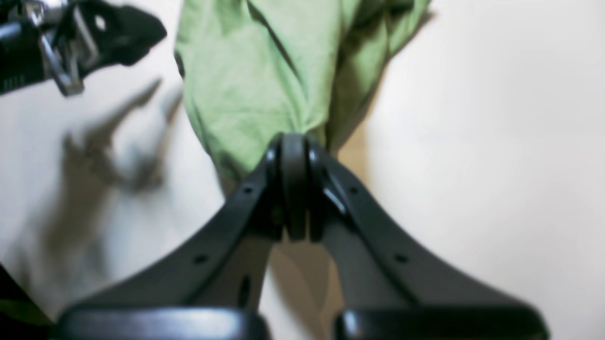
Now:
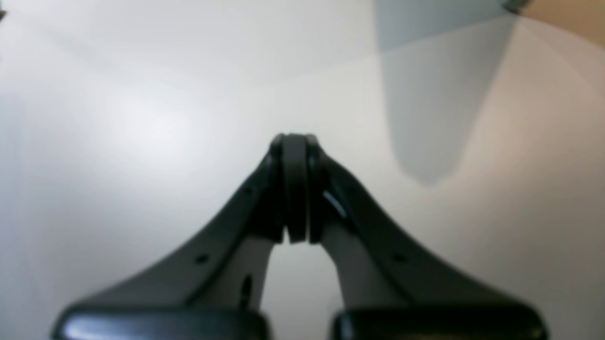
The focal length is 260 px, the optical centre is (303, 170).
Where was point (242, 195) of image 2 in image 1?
on the gripper
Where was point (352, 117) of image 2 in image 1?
out of view
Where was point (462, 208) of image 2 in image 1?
out of view
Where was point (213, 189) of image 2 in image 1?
[456, 244]
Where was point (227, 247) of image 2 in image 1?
on the gripper
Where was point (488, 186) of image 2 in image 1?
out of view
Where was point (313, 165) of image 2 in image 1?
on the gripper
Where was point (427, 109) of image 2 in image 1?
out of view
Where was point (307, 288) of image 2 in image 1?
out of view
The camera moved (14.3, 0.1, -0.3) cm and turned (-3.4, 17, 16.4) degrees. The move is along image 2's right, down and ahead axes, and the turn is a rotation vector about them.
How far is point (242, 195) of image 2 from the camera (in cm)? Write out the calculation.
In image 1: it moves with the camera, so can't triangulate
Depth by eye ~ 8.2 cm
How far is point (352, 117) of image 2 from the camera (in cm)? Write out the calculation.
In image 1: out of view, so can't triangulate
Depth by eye ~ 26.1 cm
